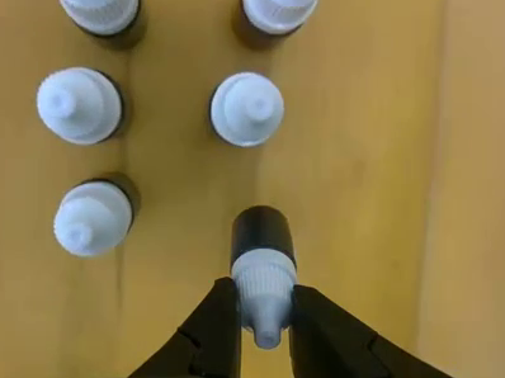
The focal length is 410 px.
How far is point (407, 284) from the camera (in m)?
0.16
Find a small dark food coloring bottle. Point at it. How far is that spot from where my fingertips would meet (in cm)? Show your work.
Where the fingertips would meet: pixel (269, 300), depth ≈ 11.0 cm
Small dark food coloring bottle: pixel (80, 98), depth ≈ 8.5 cm
Ahead = object depth − fingertip depth = 8.5 − 11.0 = -2.5 cm
Right of the fingertips ≈ -4.2 cm
Down from the fingertips ≈ -4.6 cm
Straight-line distance = √(ahead² + right² + down²) = √((-2.5)² + (-4.2)² + (-4.6)²) = 6.7 cm
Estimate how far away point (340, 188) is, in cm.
14.5
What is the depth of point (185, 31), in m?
0.13
